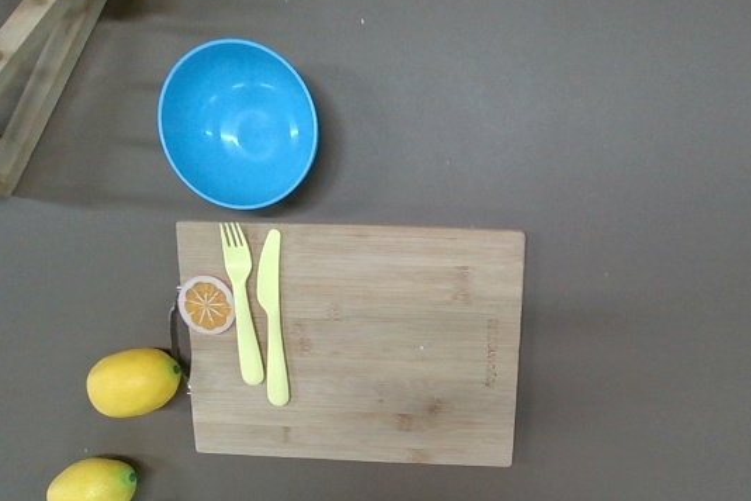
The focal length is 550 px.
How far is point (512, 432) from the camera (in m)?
0.55
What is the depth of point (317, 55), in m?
0.49
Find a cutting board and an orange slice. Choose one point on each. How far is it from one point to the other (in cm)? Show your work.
Cutting board: at (404, 314), depth ~ 53.1 cm
Orange slice: at (203, 300), depth ~ 53.0 cm
Offset across the image ~ 19.7 cm
Depth offset = 53.1 - 53.0 = 0.1 cm
Straight-line distance = sqrt(offset across the image**2 + depth offset**2) = sqrt(19.7**2 + 0.1**2) = 19.7 cm
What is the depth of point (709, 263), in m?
0.52
